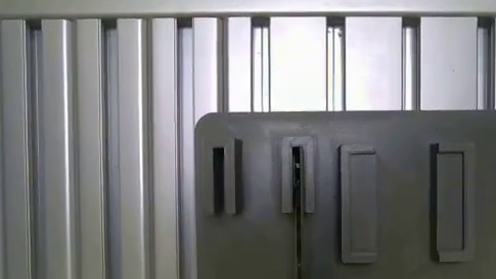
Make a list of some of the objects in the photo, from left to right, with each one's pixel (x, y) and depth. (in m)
1. thin metal strip: [239, 30], 0.212 m
2. thin metal strip: [298, 45], 0.212 m
3. thin metal strip: [373, 81], 0.212 m
4. thin metal strip: [448, 45], 0.212 m

